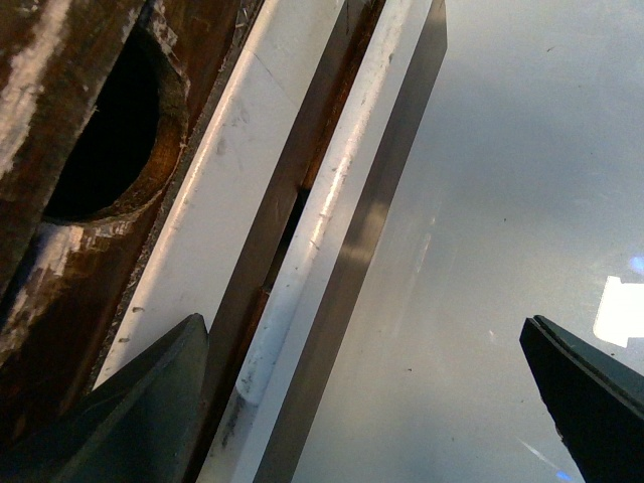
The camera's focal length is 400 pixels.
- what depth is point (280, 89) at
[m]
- Somewhere near 0.111 m.
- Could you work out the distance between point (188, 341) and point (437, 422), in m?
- Around 0.184 m.
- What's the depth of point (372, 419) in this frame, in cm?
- Looks like 24.0 cm.
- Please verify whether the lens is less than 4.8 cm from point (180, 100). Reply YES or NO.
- NO.
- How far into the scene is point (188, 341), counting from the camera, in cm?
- 9.1 cm or so.
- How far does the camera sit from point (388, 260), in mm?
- I'd estimate 262 mm.
